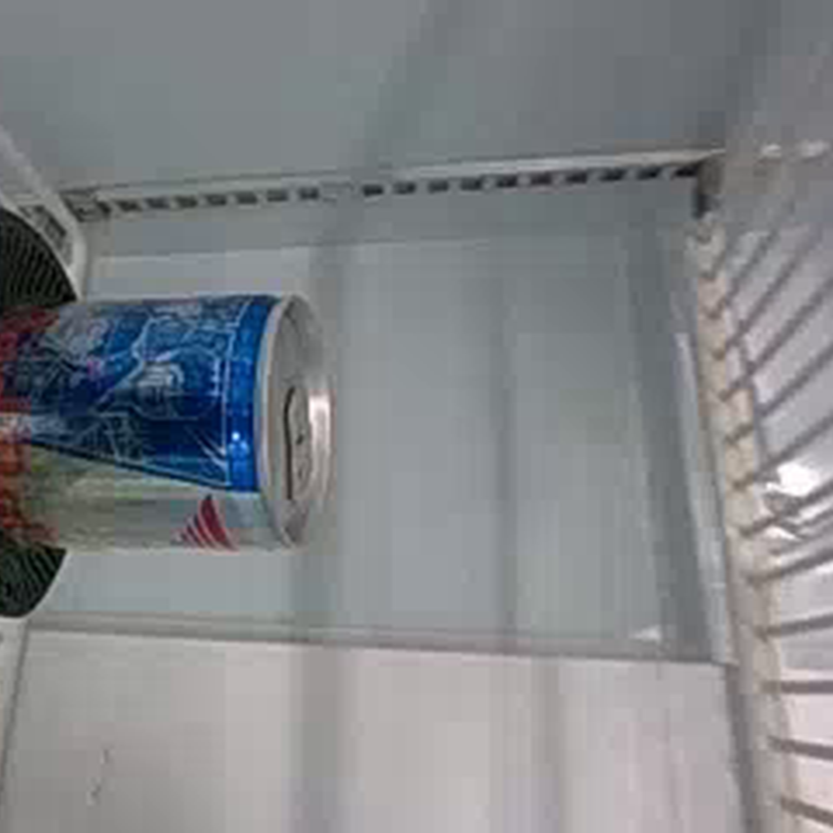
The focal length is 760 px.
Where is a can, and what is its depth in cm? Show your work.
Position in the image: (123, 418)
Endpoints: (6, 317), (6, 525)
Apparent size = 525 - 317 = 208 px
Physical size ≈ 4.4 cm
Depth = focal length · physical size / apparent size = 760 · 4.4 / 208 = 16.1 cm
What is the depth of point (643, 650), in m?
0.282
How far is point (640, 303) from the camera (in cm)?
32.6
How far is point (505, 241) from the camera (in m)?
0.346
